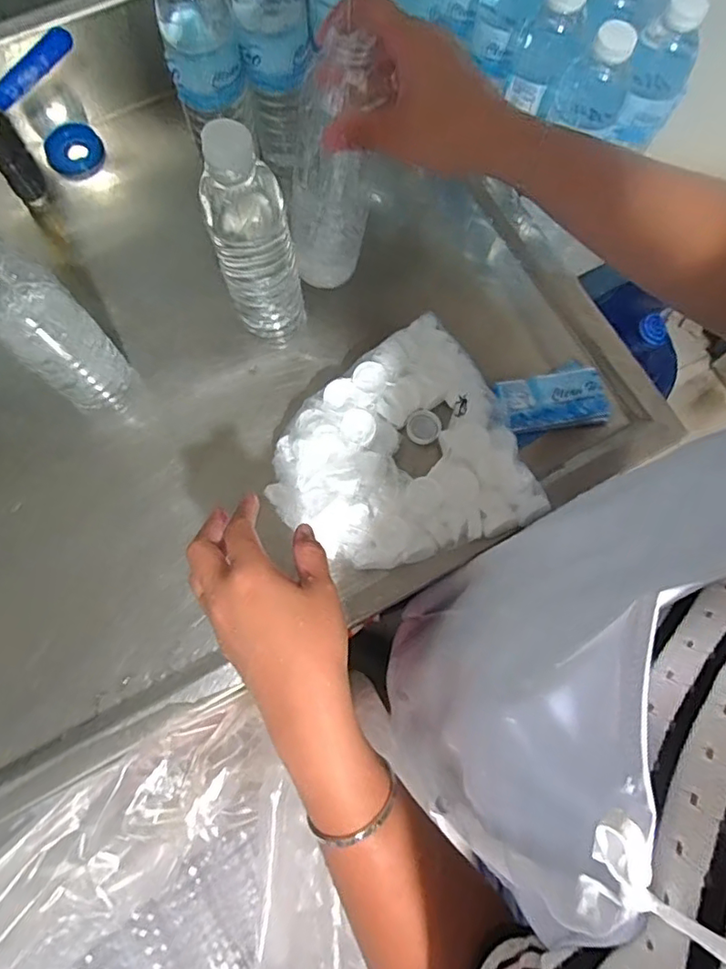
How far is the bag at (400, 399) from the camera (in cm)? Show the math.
Edges: (284, 523), (493, 394)
Real size ≈ 22.0 cm
Apparent size = sqrt((493 - 284)^2 + (523 - 394)^2) = 246 px
Focal length ≈ 560 px
Distance = focal length * real size / apparent size = 560 * 22.0 / 246 = 50.1 cm
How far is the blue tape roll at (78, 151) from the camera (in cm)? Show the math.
Edges: (44, 151), (105, 151)
Real size ≈ 6.7 cm
Apparent size = 105 - 44 = 61 px
Distance = focal length * real size / apparent size = 560 * 6.7 / 61 = 61.5 cm
